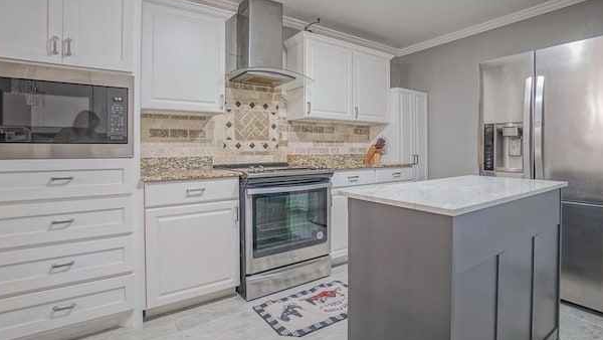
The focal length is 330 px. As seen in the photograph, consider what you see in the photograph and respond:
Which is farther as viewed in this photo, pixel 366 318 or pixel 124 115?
pixel 124 115

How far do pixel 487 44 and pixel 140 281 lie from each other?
393 centimetres

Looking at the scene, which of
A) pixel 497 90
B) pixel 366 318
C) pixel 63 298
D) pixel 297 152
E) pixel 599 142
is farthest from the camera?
pixel 297 152

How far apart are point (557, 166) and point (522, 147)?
26 centimetres

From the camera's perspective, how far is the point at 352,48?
3521mm

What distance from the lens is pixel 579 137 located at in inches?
90.8

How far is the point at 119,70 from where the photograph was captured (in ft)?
6.51

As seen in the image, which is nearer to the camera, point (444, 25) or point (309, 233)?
point (309, 233)

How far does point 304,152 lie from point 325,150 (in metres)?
0.31

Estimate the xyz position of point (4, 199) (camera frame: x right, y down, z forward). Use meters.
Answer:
(-1.54, 0.15, 1.69)

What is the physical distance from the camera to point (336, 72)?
3.41m

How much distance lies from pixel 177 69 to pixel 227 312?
5.92ft

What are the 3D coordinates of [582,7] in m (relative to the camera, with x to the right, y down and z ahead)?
(2.43, -1.41, 2.93)

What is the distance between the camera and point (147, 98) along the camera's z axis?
7.80 ft

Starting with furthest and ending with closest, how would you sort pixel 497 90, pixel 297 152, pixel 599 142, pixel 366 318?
pixel 297 152, pixel 497 90, pixel 599 142, pixel 366 318

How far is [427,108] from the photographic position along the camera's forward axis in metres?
4.18

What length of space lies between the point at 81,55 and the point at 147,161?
3.19ft

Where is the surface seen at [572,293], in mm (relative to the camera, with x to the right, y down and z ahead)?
(1922, 875, 2384)

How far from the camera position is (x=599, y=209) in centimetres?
226

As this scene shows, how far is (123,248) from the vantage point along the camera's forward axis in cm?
203

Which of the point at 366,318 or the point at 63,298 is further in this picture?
the point at 63,298

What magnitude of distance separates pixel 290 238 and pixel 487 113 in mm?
1926

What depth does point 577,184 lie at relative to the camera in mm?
2336
